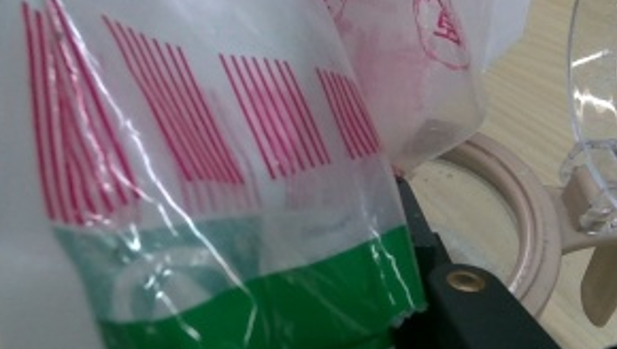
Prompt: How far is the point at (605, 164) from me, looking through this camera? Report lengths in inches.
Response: 4.3

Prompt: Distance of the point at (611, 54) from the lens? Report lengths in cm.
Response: 11.3

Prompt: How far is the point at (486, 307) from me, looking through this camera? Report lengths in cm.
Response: 6.6

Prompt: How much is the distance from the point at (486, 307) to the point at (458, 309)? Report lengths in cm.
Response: 0.4

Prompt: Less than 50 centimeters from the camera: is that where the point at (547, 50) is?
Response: yes

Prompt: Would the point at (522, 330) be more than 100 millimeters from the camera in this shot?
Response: no

